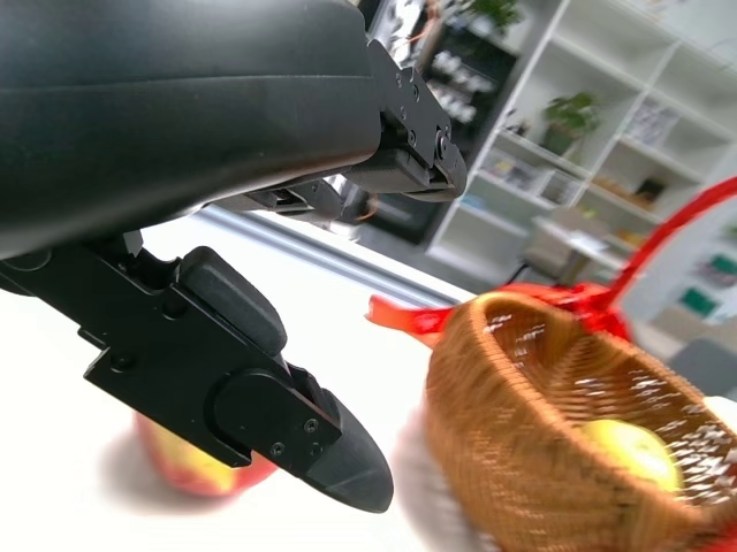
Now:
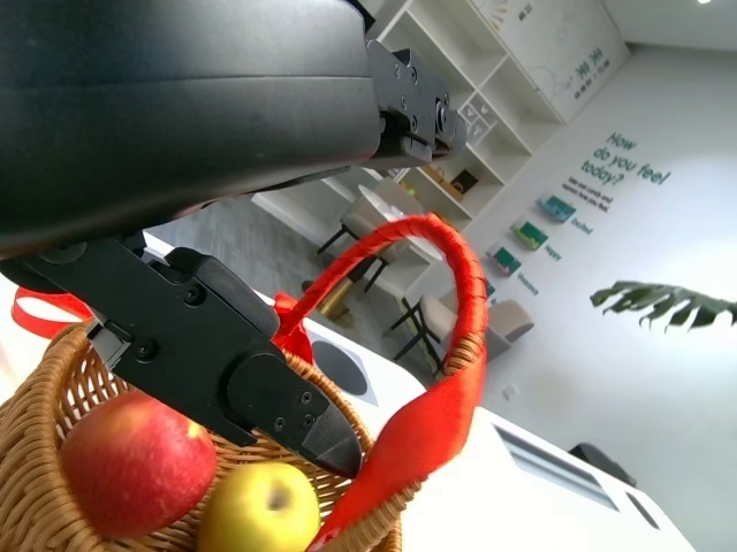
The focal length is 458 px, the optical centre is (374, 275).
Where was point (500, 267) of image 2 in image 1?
[717, 276]
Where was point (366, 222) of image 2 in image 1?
[547, 254]
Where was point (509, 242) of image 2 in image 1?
[728, 245]
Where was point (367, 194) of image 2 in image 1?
[545, 225]
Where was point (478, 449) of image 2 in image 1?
out of view
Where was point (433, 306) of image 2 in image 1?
[645, 330]
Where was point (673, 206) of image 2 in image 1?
out of view
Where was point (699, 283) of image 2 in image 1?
out of view
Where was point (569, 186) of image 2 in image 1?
out of view
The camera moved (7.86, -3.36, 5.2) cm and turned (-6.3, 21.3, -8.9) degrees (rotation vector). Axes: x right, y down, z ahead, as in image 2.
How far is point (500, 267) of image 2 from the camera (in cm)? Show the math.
In image 1: (717, 276)
Lens distortion: small
Without the rotation = (717, 276) rotated by (6.3, -21.3, 8.9) degrees = (502, 262)
Disparity in y = 262 - 267 = -5 px, too small to triangulate
Depth by eye ≈ 361.4 cm
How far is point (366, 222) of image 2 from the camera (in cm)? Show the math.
In image 1: (547, 254)
Lens distortion: small
Without the rotation = (547, 254) rotated by (6.3, -21.3, 8.9) degrees = (375, 219)
Disparity in x = 375 - 366 = 9 px, too small to triangulate
Depth by eye ≈ 318.8 cm
